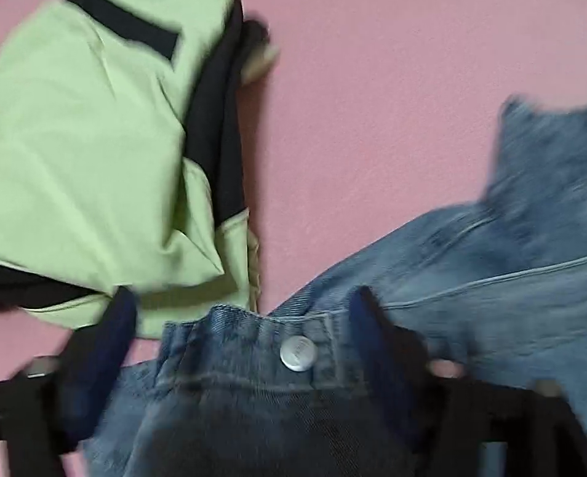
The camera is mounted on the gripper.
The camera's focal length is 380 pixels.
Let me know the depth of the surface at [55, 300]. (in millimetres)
191 millimetres
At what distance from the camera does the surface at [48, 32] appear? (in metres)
0.260 metres
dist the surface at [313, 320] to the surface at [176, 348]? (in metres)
0.064 metres
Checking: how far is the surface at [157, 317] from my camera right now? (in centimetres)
18.2 centimetres
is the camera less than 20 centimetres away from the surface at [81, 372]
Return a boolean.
true
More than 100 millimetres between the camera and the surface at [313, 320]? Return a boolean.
true
